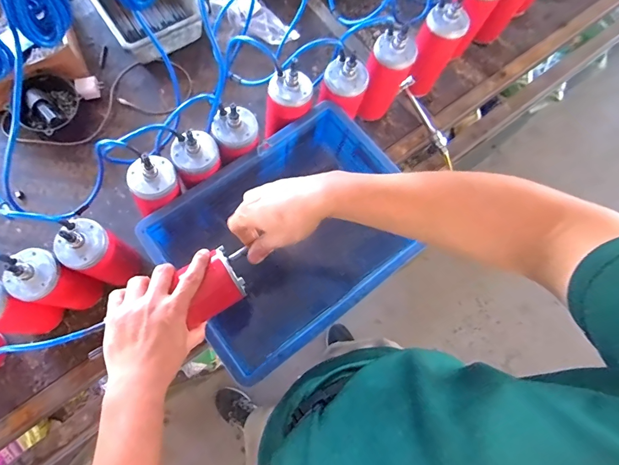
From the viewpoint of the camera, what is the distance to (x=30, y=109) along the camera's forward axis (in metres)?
0.649

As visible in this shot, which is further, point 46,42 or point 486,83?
point 486,83

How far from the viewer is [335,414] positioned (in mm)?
392

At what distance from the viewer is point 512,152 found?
1.689 meters

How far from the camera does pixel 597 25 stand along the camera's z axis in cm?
170.6

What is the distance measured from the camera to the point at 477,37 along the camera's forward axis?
0.877m

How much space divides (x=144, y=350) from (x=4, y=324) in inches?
14.36

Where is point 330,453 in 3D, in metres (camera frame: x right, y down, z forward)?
(0.018, 0.210, 0.350)

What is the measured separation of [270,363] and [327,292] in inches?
8.43

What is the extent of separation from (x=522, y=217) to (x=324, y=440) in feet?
0.948

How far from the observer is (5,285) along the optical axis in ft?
1.494

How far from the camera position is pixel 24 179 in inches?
26.46

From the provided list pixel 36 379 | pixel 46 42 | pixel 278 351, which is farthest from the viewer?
pixel 36 379

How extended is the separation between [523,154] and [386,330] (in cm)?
98.5

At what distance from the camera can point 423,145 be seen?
0.784 meters

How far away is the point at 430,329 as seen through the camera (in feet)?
4.823

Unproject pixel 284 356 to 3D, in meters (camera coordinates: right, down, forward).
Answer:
(-0.037, 0.173, 0.505)

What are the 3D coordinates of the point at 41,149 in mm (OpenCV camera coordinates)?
(-562, -174, 700)

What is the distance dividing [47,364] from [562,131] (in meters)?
1.954

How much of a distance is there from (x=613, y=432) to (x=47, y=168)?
882mm

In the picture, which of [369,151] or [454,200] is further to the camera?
[369,151]

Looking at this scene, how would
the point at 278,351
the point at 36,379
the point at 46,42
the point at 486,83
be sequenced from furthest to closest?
the point at 486,83, the point at 36,379, the point at 278,351, the point at 46,42

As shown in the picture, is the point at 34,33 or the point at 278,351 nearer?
the point at 34,33
